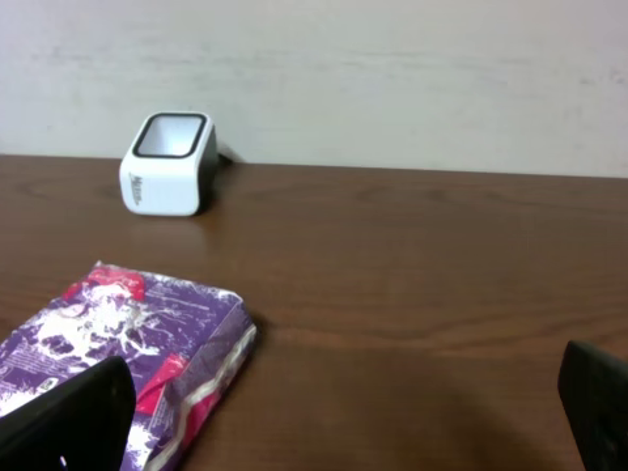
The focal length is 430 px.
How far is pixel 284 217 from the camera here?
1.617 feet

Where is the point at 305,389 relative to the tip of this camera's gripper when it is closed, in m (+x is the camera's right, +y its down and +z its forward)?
(-0.010, 0.071, 0.198)

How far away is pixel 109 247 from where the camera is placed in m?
0.45

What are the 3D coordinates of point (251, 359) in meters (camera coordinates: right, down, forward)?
(-0.045, 0.091, 0.317)

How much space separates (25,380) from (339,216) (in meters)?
0.33

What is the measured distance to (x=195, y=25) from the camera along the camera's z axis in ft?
1.76

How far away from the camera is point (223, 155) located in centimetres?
62.8

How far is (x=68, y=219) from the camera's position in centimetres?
49.9

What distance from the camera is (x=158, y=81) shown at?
579 mm

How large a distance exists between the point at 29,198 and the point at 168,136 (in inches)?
7.85

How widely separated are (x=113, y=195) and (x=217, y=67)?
0.21m

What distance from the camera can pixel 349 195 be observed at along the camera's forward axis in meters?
0.54

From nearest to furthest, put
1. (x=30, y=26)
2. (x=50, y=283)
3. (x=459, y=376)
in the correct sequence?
(x=459, y=376) → (x=50, y=283) → (x=30, y=26)

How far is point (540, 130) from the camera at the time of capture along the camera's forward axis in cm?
55.5

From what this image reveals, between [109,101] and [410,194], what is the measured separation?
434 mm

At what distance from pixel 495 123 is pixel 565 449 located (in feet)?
1.41

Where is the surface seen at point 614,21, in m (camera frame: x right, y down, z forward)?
(0.356, -0.253, 0.478)

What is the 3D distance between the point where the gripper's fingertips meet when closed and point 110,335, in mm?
203

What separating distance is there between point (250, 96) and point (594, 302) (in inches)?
18.40

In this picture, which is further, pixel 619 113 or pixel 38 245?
pixel 619 113

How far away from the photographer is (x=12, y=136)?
0.65m

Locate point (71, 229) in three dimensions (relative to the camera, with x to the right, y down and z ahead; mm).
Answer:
(-266, -7, 479)

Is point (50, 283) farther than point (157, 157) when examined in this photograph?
No

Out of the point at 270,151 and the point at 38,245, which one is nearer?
the point at 38,245

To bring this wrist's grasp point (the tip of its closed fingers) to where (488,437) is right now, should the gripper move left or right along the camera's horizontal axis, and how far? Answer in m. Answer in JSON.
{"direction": "right", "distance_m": 0.103}

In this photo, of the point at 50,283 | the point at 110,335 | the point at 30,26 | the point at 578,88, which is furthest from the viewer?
the point at 30,26

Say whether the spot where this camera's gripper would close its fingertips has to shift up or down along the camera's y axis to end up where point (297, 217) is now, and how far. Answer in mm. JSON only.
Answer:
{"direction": "up", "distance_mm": 55}
